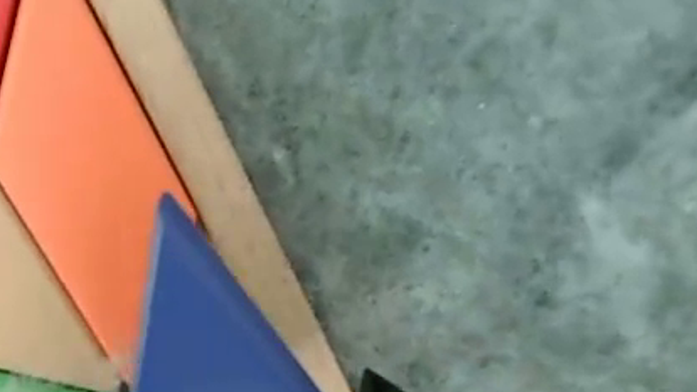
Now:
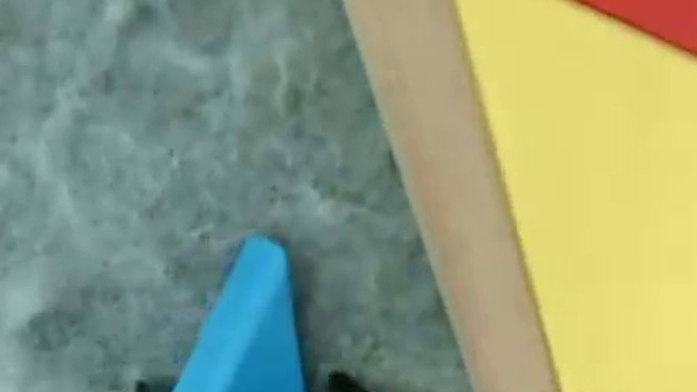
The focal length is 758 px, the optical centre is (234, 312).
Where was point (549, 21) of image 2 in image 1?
out of view
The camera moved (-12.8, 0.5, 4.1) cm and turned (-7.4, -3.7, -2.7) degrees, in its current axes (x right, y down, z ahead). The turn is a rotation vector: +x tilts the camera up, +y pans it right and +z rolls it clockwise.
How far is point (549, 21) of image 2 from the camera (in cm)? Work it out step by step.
Match in image 1: out of view, so can't triangulate
Estimated depth ≈ 8.3 cm
